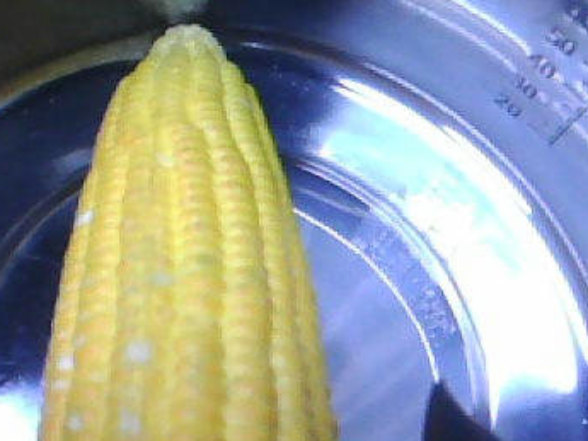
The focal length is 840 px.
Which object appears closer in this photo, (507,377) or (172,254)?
(172,254)

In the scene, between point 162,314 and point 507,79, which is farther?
point 507,79

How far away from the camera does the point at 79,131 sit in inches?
7.47

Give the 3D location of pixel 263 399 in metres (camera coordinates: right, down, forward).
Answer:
(-0.004, 0.023, 0.105)

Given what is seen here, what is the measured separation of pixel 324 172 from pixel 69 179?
62 millimetres

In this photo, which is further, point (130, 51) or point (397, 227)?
point (397, 227)

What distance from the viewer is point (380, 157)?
0.679ft

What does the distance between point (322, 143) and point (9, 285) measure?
3.22 inches

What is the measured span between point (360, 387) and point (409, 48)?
80 mm

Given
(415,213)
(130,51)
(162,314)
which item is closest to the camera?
(162,314)

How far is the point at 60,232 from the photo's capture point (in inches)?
7.42

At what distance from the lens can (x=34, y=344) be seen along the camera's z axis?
7.15 inches

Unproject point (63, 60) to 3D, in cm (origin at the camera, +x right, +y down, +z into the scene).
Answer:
(-5.1, -3.6, 18.4)

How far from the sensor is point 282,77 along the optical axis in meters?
0.204

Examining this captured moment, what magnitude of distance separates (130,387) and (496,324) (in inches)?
4.69

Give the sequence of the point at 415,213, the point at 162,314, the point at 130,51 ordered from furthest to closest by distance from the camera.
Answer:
the point at 415,213 → the point at 130,51 → the point at 162,314

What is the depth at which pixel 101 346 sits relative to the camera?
0.360 feet

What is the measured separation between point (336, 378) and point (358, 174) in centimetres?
5.0

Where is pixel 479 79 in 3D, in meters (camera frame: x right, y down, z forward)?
(0.041, -0.031, 0.196)

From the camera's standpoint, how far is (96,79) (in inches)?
7.42

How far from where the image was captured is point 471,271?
0.673ft

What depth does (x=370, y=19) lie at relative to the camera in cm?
19.4

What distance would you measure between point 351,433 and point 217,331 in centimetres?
9.9
